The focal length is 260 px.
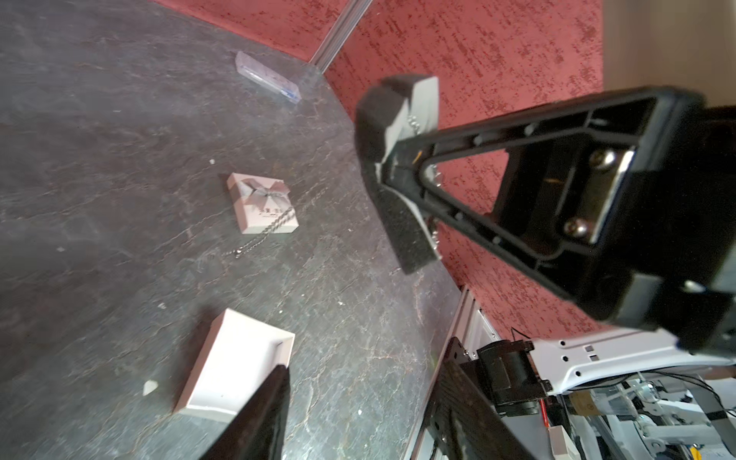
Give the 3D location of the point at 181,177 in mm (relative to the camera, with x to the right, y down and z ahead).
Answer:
(-211, -54, 296)

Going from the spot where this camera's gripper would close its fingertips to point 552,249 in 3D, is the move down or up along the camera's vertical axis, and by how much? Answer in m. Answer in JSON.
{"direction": "up", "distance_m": 0.043}

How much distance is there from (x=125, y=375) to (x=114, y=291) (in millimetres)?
62

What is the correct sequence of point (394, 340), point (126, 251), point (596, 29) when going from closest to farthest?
point (126, 251) < point (394, 340) < point (596, 29)

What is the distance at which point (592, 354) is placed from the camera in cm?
32.9

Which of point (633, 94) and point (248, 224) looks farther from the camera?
point (248, 224)

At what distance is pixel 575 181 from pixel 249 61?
559 mm

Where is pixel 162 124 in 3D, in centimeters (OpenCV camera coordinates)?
(-24.5, -11.8, 31.3)

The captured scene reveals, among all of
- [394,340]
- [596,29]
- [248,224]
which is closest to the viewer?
[248,224]

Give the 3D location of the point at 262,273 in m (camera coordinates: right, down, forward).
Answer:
(-0.124, 0.051, 0.310)

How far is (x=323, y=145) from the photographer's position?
55.3 centimetres

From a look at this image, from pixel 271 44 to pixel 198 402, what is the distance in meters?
0.676

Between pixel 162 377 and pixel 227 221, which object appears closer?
pixel 162 377

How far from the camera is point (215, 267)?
10.84 inches

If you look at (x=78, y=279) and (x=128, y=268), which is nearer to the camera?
(x=78, y=279)

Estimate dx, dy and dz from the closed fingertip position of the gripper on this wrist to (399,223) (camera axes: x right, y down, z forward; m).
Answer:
(0.013, -0.052, 0.002)

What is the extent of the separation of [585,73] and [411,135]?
0.638m

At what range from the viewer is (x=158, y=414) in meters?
0.195

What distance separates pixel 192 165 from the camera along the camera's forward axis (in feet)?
1.031

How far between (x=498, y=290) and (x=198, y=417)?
0.681 m

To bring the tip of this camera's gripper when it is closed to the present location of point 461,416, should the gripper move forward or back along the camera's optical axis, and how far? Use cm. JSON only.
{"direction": "back", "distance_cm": 2.1}

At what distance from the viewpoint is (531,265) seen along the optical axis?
0.092 m

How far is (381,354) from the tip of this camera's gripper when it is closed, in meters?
0.312

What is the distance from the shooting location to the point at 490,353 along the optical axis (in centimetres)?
38.2

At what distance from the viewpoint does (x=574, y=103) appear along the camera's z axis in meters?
0.079

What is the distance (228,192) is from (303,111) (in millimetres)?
302

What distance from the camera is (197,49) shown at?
421mm
